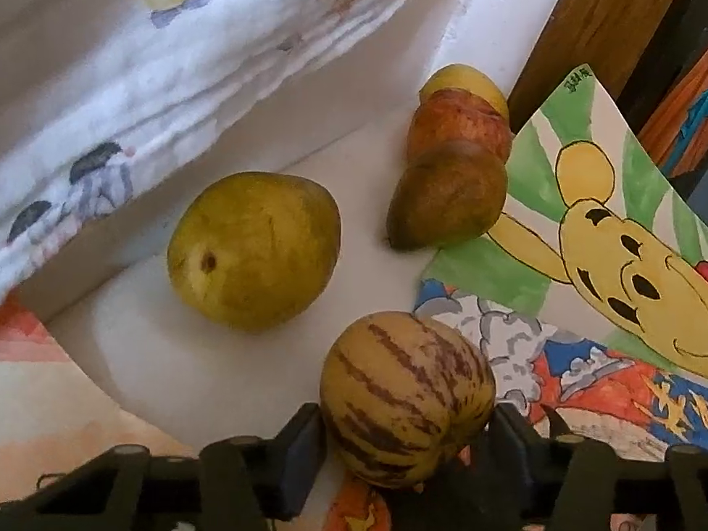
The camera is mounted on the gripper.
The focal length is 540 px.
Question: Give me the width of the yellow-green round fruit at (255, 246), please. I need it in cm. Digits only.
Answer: 5.4

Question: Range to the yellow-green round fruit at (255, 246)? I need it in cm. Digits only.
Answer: 16.0

